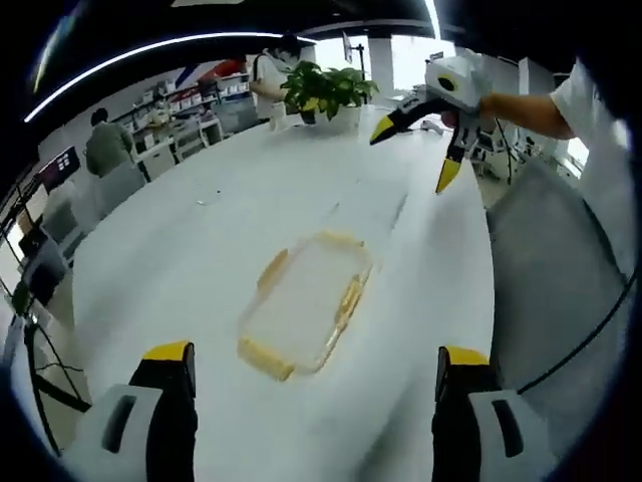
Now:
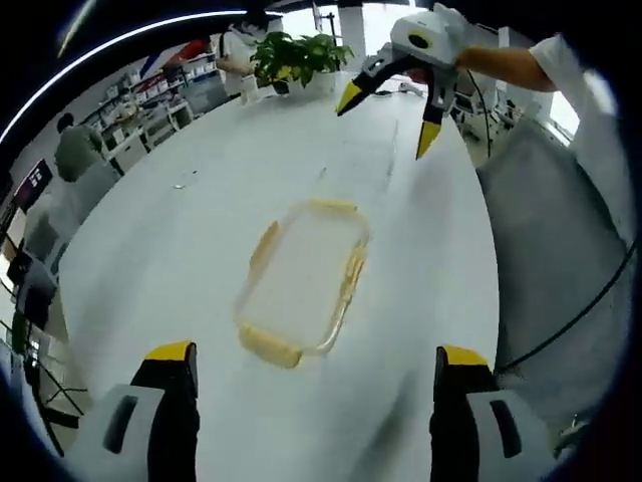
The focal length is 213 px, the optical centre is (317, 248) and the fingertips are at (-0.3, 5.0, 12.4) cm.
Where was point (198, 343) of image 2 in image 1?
[195, 344]
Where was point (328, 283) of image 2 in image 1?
[324, 311]
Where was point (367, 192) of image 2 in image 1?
[377, 228]
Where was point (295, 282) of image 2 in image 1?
[296, 306]
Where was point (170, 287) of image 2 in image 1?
[180, 294]
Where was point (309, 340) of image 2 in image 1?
[302, 359]
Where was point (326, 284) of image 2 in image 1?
[322, 311]
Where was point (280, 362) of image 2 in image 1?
[275, 374]
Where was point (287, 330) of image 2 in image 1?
[283, 347]
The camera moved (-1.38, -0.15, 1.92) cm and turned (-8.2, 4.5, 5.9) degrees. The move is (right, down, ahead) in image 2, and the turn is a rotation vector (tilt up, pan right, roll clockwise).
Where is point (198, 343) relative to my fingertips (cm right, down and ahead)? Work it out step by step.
In image 1: (195, 344)
Lens distortion: too large to triangulate
Estimated depth: about 18.9 cm
Right of the camera: about -13.1 cm
Down from the camera: about 10.4 cm
Offset = (right, down, depth) - fingertips = (-13.1, 10.4, 18.9) - (-0.3, 5.0, 12.4) = (-12.8, 5.4, 6.5) cm
Would the fingertips close on that exact spot? no
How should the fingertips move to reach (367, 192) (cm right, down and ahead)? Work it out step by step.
In image 1: (377, 228)
Lens distortion: too large to triangulate
Estimated depth: about 29.6 cm
Right of the camera: about 7.2 cm
Down from the camera: about -8.2 cm
Offset = (right, down, depth) - fingertips = (7.2, -8.2, 29.6) - (-0.3, 5.0, 12.4) = (7.5, -13.2, 17.2) cm
Would the fingertips close on that exact spot? no
